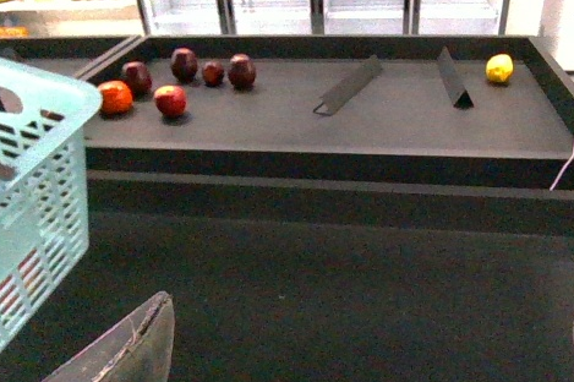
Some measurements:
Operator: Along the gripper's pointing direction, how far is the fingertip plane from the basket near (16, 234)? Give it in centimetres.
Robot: 25.3 centimetres
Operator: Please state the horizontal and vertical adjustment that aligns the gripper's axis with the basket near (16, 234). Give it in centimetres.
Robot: left 26.8 centimetres, then down 15.0 centimetres
